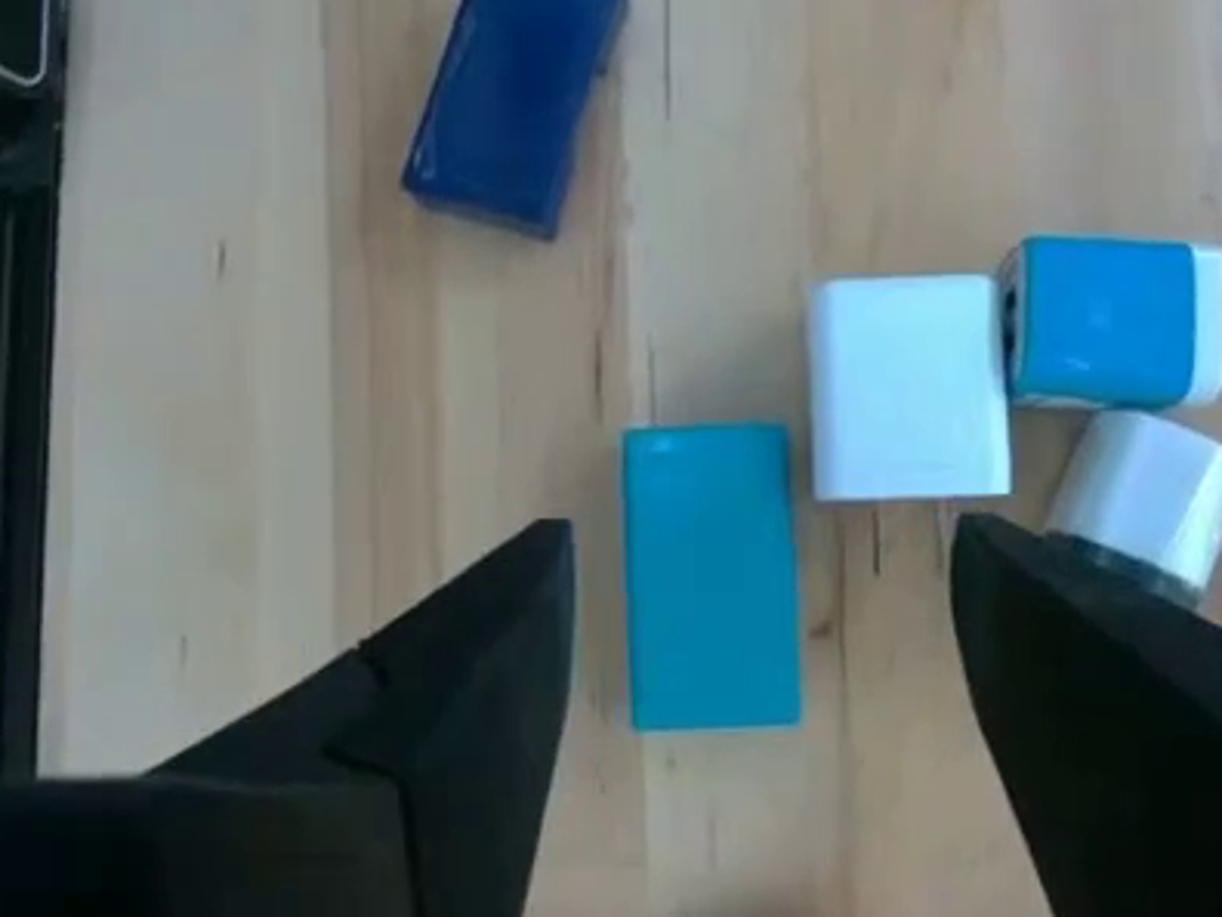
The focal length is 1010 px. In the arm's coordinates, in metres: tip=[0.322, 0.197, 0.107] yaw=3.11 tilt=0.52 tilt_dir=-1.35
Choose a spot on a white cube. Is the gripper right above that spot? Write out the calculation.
White cube: pixel (905, 384)
Where the gripper would land: (809, 557)
Offset right in the picture ≈ 0.021 m
Offset up in the picture ≈ 0.035 m
Picture right, in the arm's axes = (cos(yaw), sin(yaw)) = (cos(3.11), sin(3.11)) = (-1.000, 0.032)
Picture up, in the arm's axes = (-sin(yaw), cos(yaw)) = (-0.032, -1.000)
Move = offset right × picture right + offset up × picture up = 0.021 × (-1.000, 0.032) + 0.035 × (-0.032, -1.000) = (-0.022, -0.034) m
New position = tip + move = (0.322, 0.197) + (-0.022, -0.034) = (0.300, 0.163) m
Length of the move = √((-0.022)² + (-0.034)²) = 0.040 m
Lined up (within 0.02 m)? 0.040 ≥ 0.02, so no
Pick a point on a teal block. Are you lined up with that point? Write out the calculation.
Teal block: pixel (714, 578)
Where the gripper would land: (809, 557)
Offset right in the picture ≈ -0.019 m
Offset up in the picture ≈ -0.005 m
Picture right, in the arm's axes = (cos(yaw), sin(yaw)) = (cos(3.11), sin(3.11)) = (-1.000, 0.032)
Picture up, in the arm's axes = (-sin(yaw), cos(yaw)) = (-0.032, -1.000)
Move = offset right × picture right + offset up × picture up = -0.019 × (-1.000, 0.032) + (-0.005) × (-0.032, -1.000) = (0.019, 0.004) m
New position = tip + move = (0.322, 0.197) + (0.019, 0.004) = (0.341, 0.201) m
Length of the move = √(0.019² + 0.004²) = 0.019 m
Lined up (within 0.02 m)? 0.019 < 0.02, so yes
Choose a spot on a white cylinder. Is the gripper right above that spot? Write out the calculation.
White cylinder: pixel (1155, 495)
Where the gripper would land: (809, 557)
Offset right in the picture ≈ 0.068 m
Offset up in the picture ≈ 0.012 m
Picture right, in the arm's axes = (cos(yaw), sin(yaw)) = (cos(3.11), sin(3.11)) = (-1.000, 0.032)
Picture up, in the arm's axes = (-sin(yaw), cos(yaw)) = (-0.032, -1.000)
Move = offset right × picture right + offset up × picture up = 0.068 × (-1.000, 0.032) + 0.012 × (-0.032, -1.000) = (-0.068, -0.010) m
New position = tip + move = (0.322, 0.197) + (-0.068, -0.010) = (0.254, 0.187) m
Length of the move = √((-0.068)² + (-0.010)²) = 0.069 m
Lined up (within 0.02 m)? 0.069 ≥ 0.02, so no
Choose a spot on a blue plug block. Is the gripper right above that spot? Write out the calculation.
Blue plug block: pixel (1115, 319)
Where the gripper would land: (809, 557)
Offset right in the picture ≈ 0.061 m
Offset up in the picture ≈ 0.046 m
Picture right, in the arm's axes = (cos(yaw), sin(yaw)) = (cos(3.11), sin(3.11)) = (-1.000, 0.032)
Picture up, in the arm's axes = (-sin(yaw), cos(yaw)) = (-0.032, -1.000)
Move = offset right × picture right + offset up × picture up = 0.061 × (-1.000, 0.032) + 0.046 × (-0.032, -1.000) = (-0.062, -0.044) m
New position = tip + move = (0.322, 0.197) + (-0.062, -0.044) = (0.260, 0.153) m
Length of the move = √((-0.062)² + (-0.044)²) = 0.076 m
Lined up (within 0.02 m)? 0.076 ≥ 0.02, so no
